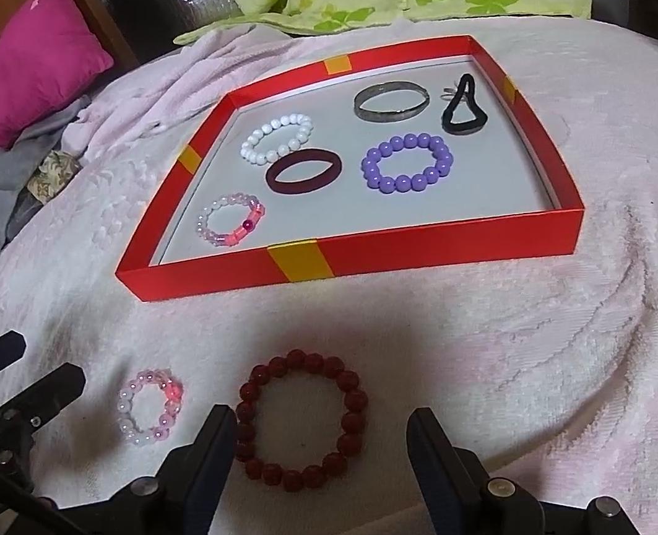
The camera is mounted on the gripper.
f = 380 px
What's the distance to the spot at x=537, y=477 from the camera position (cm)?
10.1 cm
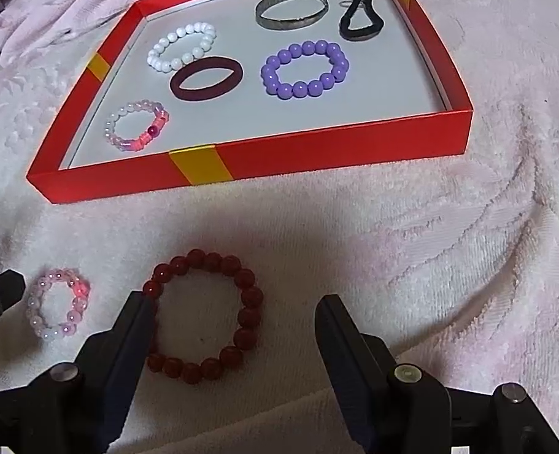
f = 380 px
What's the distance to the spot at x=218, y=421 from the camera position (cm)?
13.8 cm
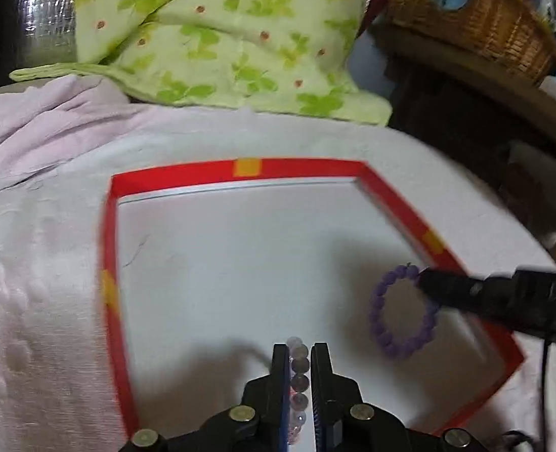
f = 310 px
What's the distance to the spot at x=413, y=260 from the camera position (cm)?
26.5 cm
